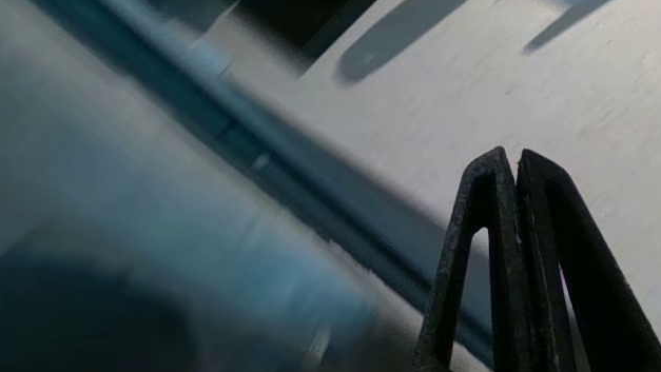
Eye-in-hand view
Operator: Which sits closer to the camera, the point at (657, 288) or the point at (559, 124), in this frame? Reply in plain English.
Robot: Of the point at (559, 124) and the point at (657, 288), the one nearer the lens is the point at (657, 288).
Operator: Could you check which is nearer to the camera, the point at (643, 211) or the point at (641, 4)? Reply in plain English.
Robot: The nearer to the camera, of the point at (643, 211) and the point at (641, 4), is the point at (643, 211).
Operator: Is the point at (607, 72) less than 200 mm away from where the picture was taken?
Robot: no
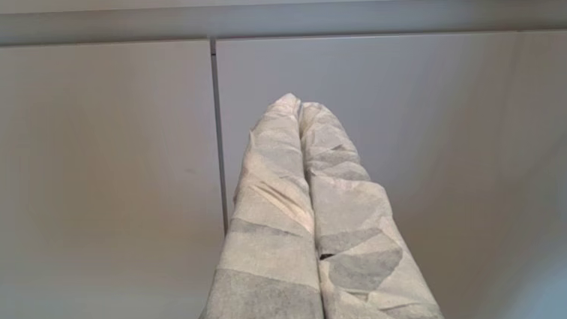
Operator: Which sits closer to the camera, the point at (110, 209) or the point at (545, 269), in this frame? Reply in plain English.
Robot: Of the point at (545, 269) and the point at (110, 209), the one nearer the lens is the point at (110, 209).
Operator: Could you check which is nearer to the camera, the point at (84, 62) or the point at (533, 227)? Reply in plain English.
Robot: The nearer to the camera, of the point at (84, 62) and the point at (533, 227), is the point at (84, 62).
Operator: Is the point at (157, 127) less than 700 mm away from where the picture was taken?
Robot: yes
